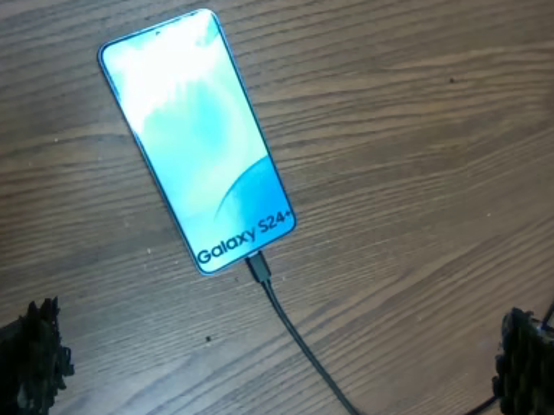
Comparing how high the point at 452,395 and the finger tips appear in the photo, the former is lower.
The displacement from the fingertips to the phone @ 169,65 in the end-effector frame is 6.9 centimeters to the left, 0.5 centimeters up and 21.3 centimeters forward.
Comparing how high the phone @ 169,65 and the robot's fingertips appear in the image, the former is higher.
